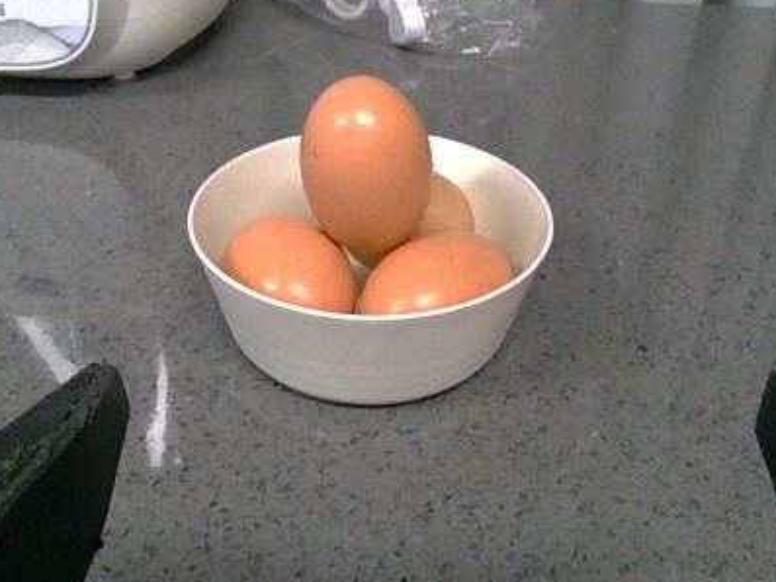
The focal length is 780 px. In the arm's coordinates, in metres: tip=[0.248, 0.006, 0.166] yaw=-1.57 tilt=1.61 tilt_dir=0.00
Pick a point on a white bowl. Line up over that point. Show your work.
White bowl: at (333, 356)
Going straight down, the gripper lands: below the image
Error right in the image: about -0.019 m
Error up in the image: about 0.098 m
Image right, in the arm's axes = (cos(yaw), sin(yaw)) = (cos(-1.57), sin(-1.57)) = (0.001, -1.000)
Image up, in the arm's axes = (-sin(yaw), cos(yaw)) = (1.000, 0.001)
Move = error right * image right + error up * image up = -0.019 * (0.001, -1.000) + 0.098 * (1.000, 0.001) = (0.098, 0.019) m
Goal = tip + move = (0.248, 0.006) + (0.098, 0.019) = (0.346, 0.025) m
Distance to move = sqrt(0.098^2 + 0.019^2) = 0.100 m
Already lined up (within 0.02 m)? 0.100 >= 0.02, so no
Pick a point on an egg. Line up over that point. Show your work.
Egg: at (280, 254)
Going straight down, the gripper lands: below the image
Error right in the image: about -0.037 m
Error up in the image: about 0.132 m
Image right, in the arm's axes = (cos(yaw), sin(yaw)) = (cos(-1.57), sin(-1.57)) = (0.001, -1.000)
Image up, in the arm's axes = (-sin(yaw), cos(yaw)) = (1.000, 0.001)
Move = error right * image right + error up * image up = -0.037 * (0.001, -1.000) + 0.132 * (1.000, 0.001) = (0.132, 0.037) m
Goal = tip + move = (0.248, 0.006) + (0.132, 0.037) = (0.380, 0.043) m
Distance to move = sqrt(0.132^2 + 0.037^2) = 0.137 m
Already lined up (within 0.02 m)? 0.137 >= 0.02, so no
